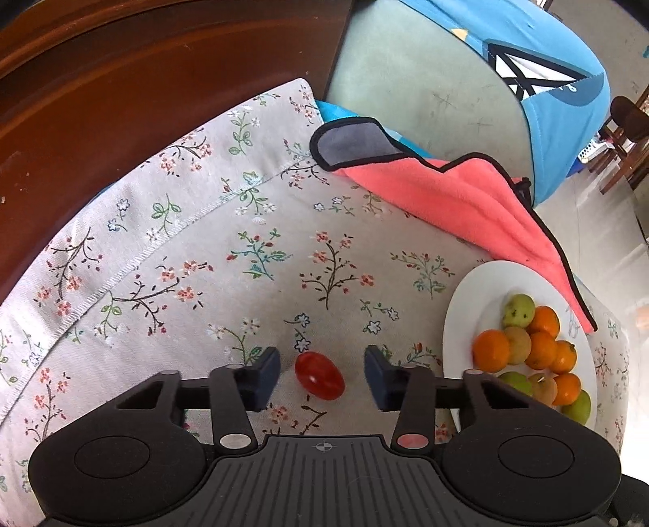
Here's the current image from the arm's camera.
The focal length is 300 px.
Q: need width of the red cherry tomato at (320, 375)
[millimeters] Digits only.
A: 21
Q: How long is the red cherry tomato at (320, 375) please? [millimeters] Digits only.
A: 32
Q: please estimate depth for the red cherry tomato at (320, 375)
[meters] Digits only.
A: 0.154
